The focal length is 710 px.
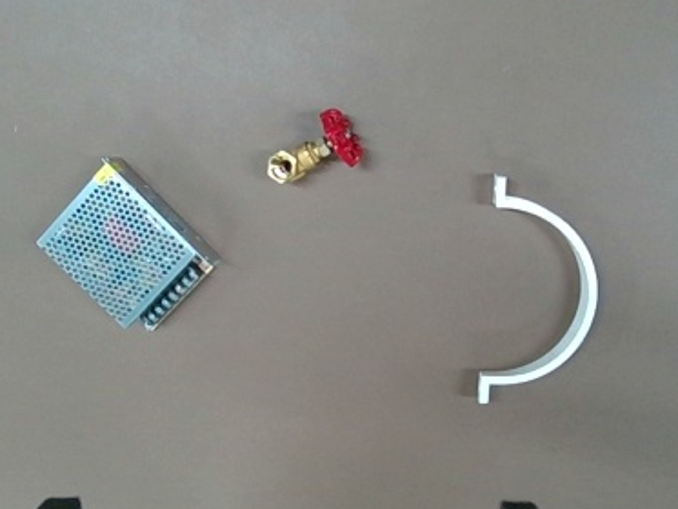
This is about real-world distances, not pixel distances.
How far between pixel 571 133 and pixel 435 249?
0.492 feet

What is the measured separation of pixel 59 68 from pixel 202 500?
0.43 m

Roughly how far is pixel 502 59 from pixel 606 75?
86mm

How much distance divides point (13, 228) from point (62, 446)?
21.9cm

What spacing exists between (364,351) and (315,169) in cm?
17.0

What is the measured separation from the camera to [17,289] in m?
0.67

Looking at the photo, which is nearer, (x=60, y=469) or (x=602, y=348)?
(x=602, y=348)

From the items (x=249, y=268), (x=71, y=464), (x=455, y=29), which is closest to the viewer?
(x=455, y=29)

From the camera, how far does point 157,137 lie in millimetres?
629

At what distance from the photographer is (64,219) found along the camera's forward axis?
2.008 feet

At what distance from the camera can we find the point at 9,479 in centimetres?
69.8

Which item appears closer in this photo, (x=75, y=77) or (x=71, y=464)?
(x=75, y=77)

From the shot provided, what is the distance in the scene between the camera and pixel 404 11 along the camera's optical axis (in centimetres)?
59.2

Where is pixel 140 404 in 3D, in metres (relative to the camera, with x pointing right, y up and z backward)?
(-0.191, -0.144, -0.672)

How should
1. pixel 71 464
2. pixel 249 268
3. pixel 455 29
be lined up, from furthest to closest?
pixel 71 464 > pixel 249 268 > pixel 455 29

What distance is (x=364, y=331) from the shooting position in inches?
25.18

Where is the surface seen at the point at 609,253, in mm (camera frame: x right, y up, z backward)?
(233, 1, -607)

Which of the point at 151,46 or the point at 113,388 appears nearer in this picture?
the point at 151,46

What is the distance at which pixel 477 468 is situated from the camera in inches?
25.59

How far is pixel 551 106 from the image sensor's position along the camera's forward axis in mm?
592

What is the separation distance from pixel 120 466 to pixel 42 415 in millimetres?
92

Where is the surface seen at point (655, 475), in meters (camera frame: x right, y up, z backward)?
(0.288, -0.201, -0.635)

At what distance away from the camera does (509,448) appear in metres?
0.64
